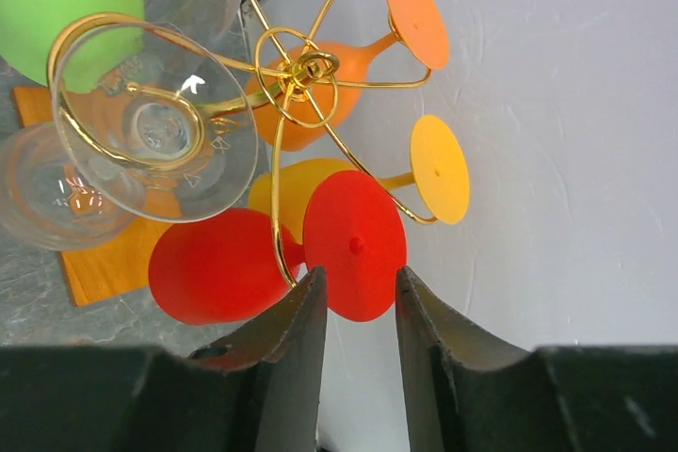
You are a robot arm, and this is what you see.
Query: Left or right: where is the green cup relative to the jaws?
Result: left
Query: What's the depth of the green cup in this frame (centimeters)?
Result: Roughly 21.0 centimetres from the viewpoint.
